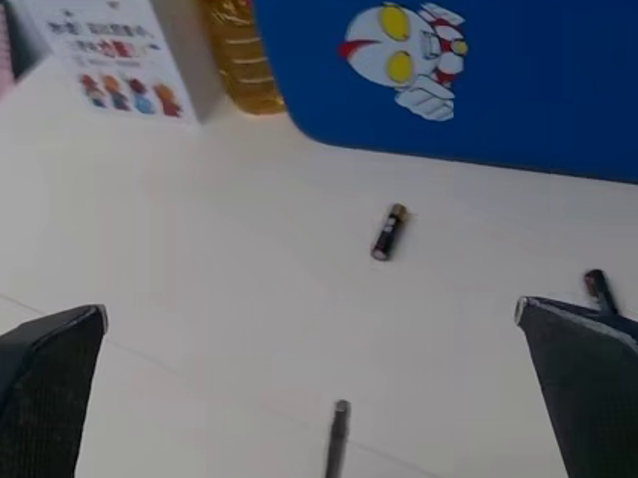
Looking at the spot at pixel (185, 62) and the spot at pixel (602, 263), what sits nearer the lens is the spot at pixel (602, 263).
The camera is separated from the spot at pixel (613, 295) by 16.4 inches.
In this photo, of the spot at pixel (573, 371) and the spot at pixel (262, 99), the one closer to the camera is the spot at pixel (573, 371).
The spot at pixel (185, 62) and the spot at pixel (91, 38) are 4.3 inches apart.
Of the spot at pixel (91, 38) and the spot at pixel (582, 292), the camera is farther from the spot at pixel (91, 38).
